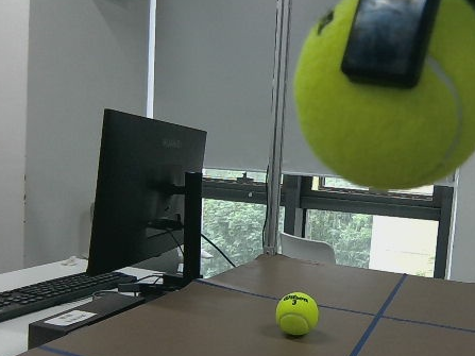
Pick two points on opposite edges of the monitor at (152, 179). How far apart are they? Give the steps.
True size ≈ 31.4 cm
Edges: (144, 260), (159, 120)
Apparent size = √((159 - 144)² + (260 - 120)²) = 141 px
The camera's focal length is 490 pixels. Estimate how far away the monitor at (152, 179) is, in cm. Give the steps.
Distance = focal length × true size / apparent size = 490 × 31.4 / 141 = 109.1 cm
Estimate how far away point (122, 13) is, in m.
2.549
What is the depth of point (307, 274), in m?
1.212
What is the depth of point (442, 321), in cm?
92.0
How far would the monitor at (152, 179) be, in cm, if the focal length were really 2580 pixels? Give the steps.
Distance = focal length × true size / apparent size = 2580 × 31.4 / 141 = 574.6 cm
